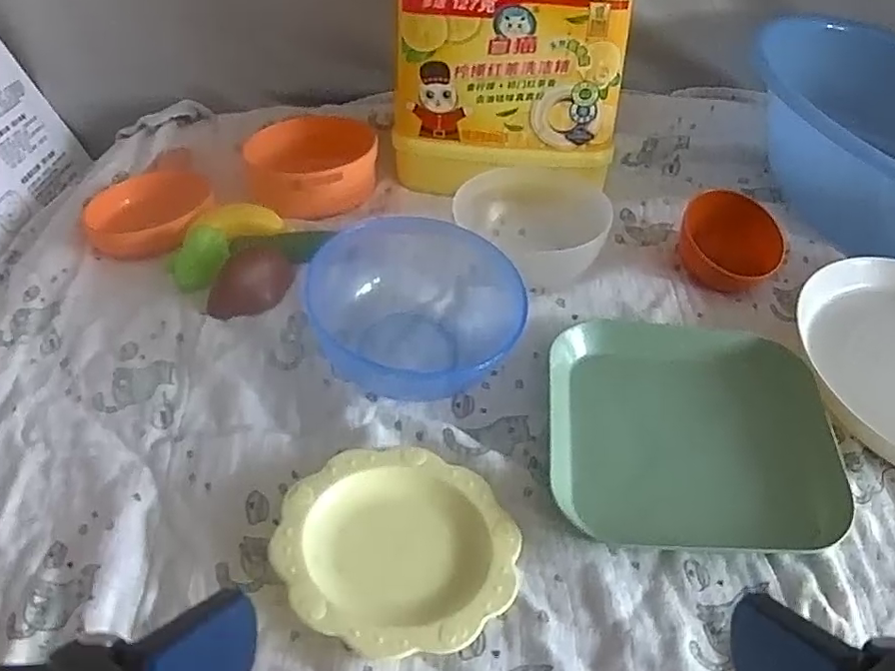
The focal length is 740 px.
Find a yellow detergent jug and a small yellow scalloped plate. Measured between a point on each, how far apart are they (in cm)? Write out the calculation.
Yellow detergent jug: pixel (518, 8), depth: about 40.0 cm
Small yellow scalloped plate: pixel (396, 549), depth: about 30.0 cm
Gap across the image: about 30.6 cm
Depth gap = 40.0 - 30.0 = 10.0 cm
Distance = sqrt(gap across the image^2 + depth gap^2) = sqrt(30.6^2 + 10.0^2) = 32.2 cm
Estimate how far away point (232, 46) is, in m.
0.563
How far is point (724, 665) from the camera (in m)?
0.273
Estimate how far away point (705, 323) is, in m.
0.416
